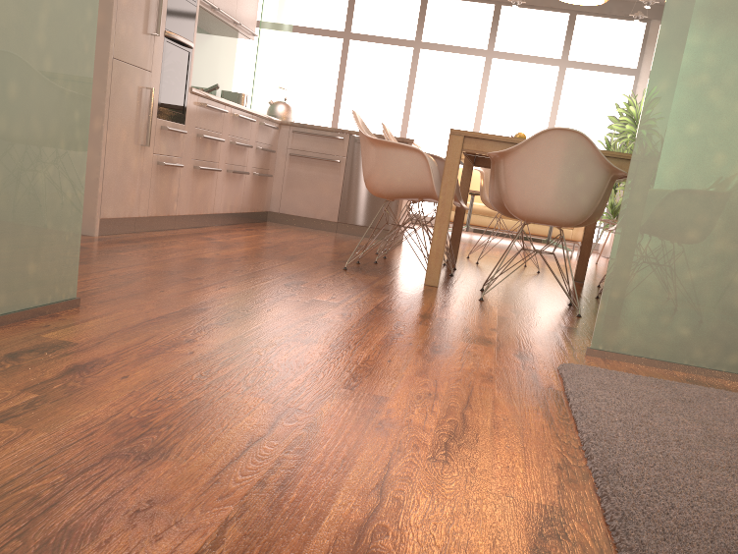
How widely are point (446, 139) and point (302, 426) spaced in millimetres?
11376

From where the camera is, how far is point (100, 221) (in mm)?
4631

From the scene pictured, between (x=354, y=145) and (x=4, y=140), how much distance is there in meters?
5.83

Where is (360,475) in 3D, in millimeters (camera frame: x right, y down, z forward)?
(-14, 340, 1460)

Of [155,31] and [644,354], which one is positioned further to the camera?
[155,31]

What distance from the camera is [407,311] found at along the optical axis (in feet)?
11.7

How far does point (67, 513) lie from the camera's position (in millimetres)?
1124

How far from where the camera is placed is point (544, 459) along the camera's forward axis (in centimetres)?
174

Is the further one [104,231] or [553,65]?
[553,65]

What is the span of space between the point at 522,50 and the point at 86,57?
10.8m

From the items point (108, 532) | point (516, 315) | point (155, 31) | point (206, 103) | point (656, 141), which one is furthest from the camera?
point (206, 103)

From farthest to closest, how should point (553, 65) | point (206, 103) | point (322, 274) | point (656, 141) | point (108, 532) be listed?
point (553, 65) → point (206, 103) → point (322, 274) → point (656, 141) → point (108, 532)

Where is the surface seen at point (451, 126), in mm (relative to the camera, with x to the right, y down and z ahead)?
(1178, -2123, 12755)

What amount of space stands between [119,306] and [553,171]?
2.33 meters

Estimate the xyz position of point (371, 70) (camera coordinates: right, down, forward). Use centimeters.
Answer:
(3, -293, 1286)

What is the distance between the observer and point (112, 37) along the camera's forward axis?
14.7ft

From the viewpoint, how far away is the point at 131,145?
4.85 meters

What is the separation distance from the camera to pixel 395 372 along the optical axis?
2.34 meters

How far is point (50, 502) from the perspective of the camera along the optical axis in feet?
3.77

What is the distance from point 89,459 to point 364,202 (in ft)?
21.6

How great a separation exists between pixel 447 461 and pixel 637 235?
5.70ft

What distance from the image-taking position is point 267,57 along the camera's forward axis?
32.3 ft

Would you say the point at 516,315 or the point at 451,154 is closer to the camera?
the point at 516,315
